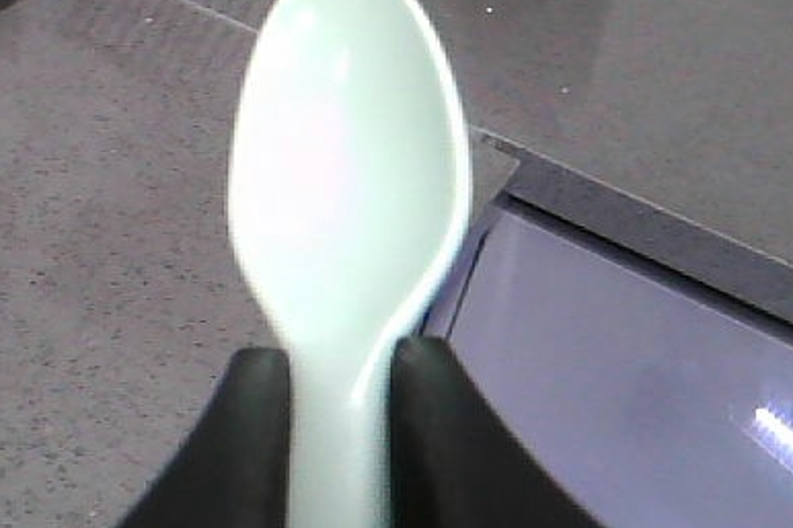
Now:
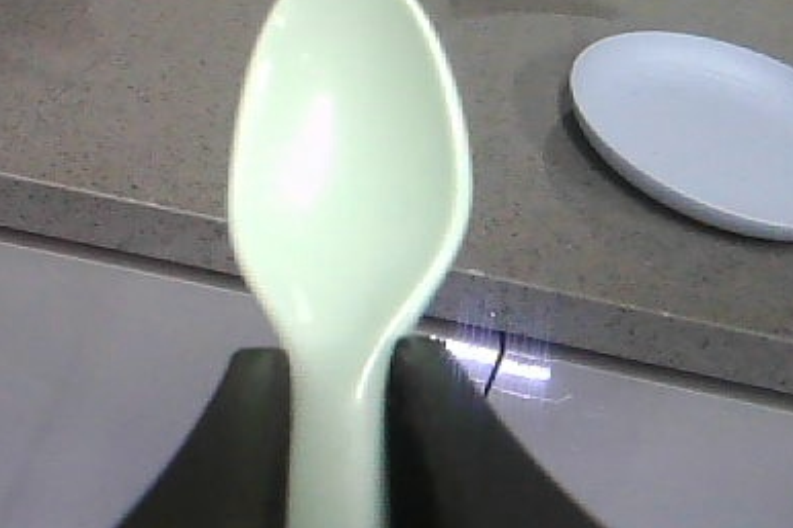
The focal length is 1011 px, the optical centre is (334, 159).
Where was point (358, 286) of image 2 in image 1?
moved
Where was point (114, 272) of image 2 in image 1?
[709, 311]
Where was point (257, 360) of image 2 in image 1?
on the gripper
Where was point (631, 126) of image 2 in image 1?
out of view
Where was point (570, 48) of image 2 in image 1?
out of view
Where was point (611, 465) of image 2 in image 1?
out of view
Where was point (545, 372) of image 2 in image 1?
out of view
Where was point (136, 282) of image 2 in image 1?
[727, 326]
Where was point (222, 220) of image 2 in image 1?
out of view
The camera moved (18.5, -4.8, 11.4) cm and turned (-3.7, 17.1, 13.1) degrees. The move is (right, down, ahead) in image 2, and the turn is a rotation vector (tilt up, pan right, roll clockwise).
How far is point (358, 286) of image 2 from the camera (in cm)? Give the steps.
Match in image 1: it moved, so can't triangulate
Depth ≈ 14.8 cm
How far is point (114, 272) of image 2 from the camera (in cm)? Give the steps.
Match in image 1: (709, 311)
Lens distortion: small
With the camera's turn undone = (709, 311) rotated by (3.7, -17.1, -13.1) degrees = (408, 188)
Disparity in x = 408 - 114 = 294 px
Pixels from centre = 408 - 334 = 74 px
Depth = (focal length * move right - pixels from centre * move ahead) / disparity = (1011 * 18.5 - 74 * 11.4) / 294 = (18703.5 - 843.6) / 294 = 17859.9 / 294 = 60.7 cm
